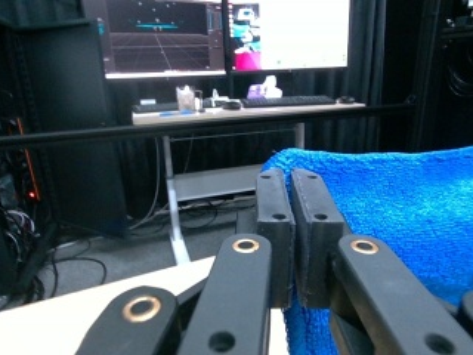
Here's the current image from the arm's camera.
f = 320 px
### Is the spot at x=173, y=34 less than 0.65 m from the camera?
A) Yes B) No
B

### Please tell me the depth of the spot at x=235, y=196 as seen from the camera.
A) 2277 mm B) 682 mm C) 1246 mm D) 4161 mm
A

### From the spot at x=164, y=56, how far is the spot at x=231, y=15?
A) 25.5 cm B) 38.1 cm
B

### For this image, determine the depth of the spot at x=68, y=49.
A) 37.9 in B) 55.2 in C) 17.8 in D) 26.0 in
B

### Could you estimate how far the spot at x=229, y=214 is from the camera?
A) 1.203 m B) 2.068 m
B

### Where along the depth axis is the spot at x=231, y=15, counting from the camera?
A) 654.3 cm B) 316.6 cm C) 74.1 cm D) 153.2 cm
D

